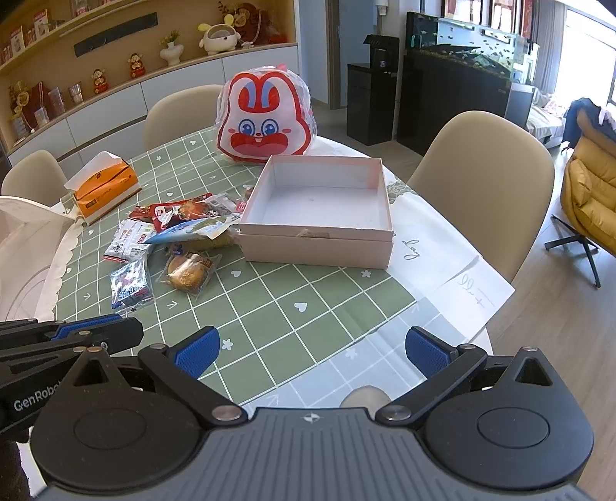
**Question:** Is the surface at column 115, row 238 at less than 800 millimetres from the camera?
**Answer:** yes

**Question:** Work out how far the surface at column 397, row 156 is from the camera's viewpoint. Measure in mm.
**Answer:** The surface at column 397, row 156 is at a depth of 2207 millimetres.

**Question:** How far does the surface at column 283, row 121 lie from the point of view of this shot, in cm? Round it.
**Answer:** In camera coordinates, the surface at column 283, row 121 has a depth of 53 centimetres.

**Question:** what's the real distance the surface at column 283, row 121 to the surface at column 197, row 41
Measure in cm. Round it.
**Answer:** Measured in 3D, the distance from the surface at column 283, row 121 to the surface at column 197, row 41 is 124 centimetres.

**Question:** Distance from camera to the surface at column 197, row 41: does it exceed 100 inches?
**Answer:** no

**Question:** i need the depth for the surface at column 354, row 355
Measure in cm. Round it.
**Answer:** From the viewpoint of this photo, the surface at column 354, row 355 is 30 centimetres away.

